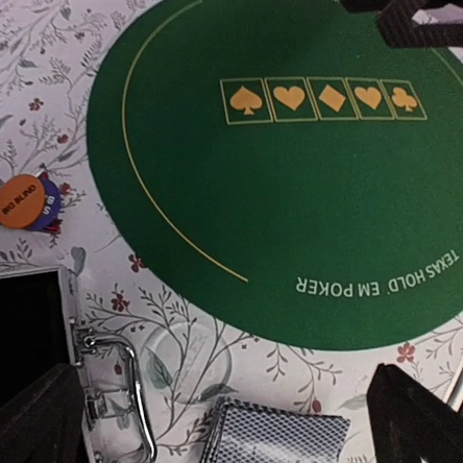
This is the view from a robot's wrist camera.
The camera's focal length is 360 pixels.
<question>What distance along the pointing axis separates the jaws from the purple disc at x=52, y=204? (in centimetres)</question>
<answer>17.7 cm along the approach axis.</answer>
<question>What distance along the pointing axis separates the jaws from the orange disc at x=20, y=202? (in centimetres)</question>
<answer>17.2 cm along the approach axis.</answer>
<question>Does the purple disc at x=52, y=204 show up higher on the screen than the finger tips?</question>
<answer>Yes.</answer>
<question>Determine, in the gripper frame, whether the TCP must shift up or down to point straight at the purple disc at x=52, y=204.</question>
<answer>It's down.</answer>
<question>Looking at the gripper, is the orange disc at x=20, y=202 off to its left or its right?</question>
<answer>I'm going with left.</answer>
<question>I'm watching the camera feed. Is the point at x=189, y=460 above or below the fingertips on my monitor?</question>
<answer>In the picture, the point at x=189, y=460 is below the fingertips.</answer>
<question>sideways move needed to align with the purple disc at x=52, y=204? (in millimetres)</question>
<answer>139 mm left, approximately.</answer>
